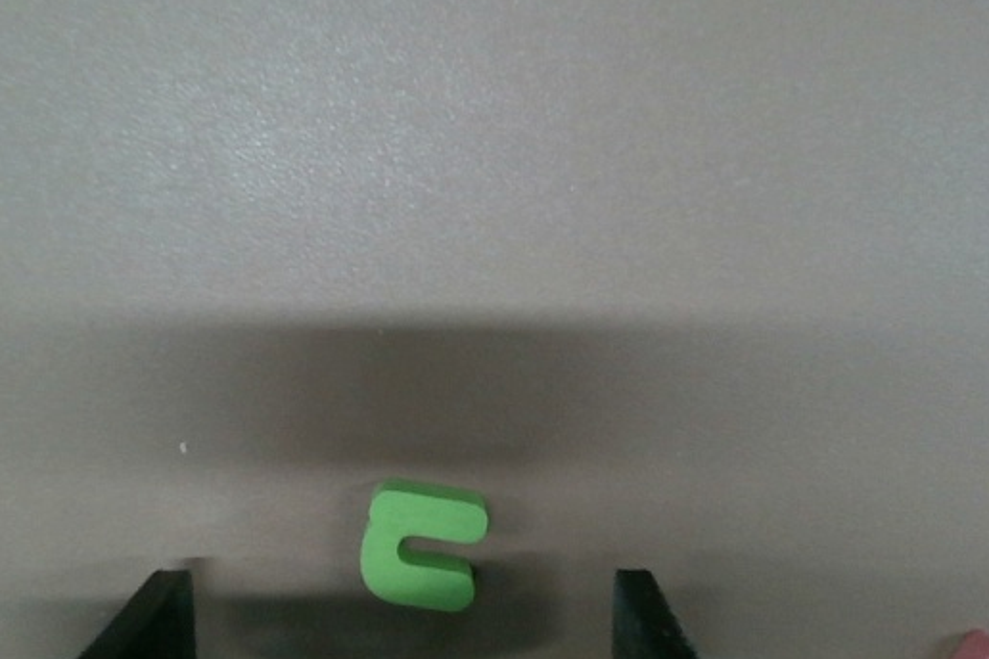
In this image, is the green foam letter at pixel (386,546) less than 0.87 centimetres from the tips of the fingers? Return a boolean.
False
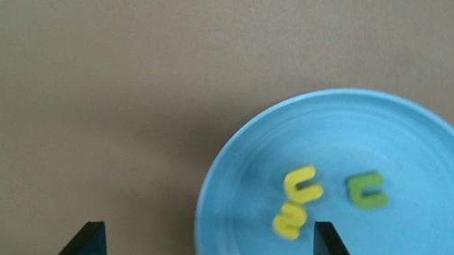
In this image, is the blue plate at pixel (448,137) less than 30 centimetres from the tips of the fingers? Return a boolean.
True
